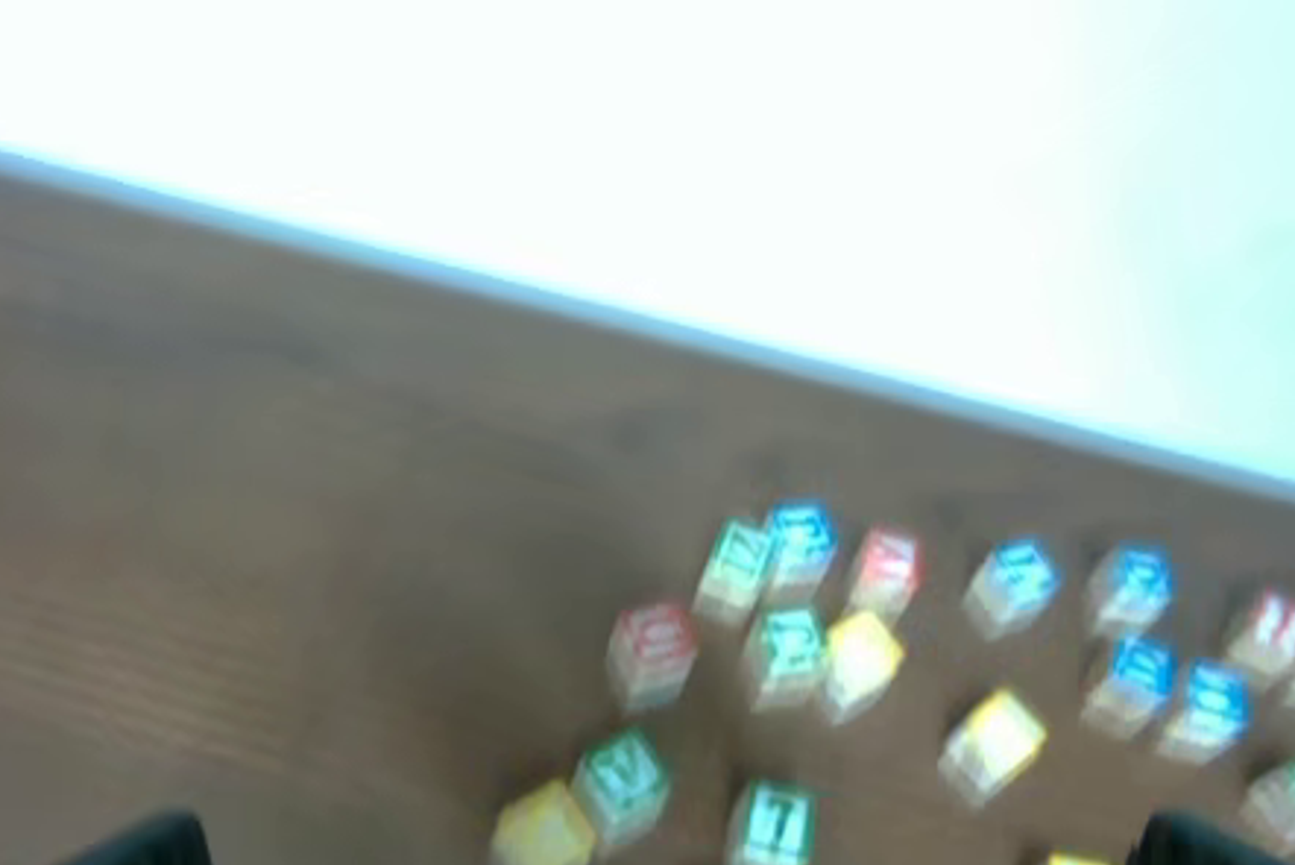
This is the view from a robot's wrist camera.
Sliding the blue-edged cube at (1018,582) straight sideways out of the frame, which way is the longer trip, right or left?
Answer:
left
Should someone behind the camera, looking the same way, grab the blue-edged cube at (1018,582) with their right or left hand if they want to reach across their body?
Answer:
left
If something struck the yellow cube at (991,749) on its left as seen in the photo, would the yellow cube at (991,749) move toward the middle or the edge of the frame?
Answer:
the edge
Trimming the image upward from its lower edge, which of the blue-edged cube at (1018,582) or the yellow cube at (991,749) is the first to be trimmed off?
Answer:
the yellow cube
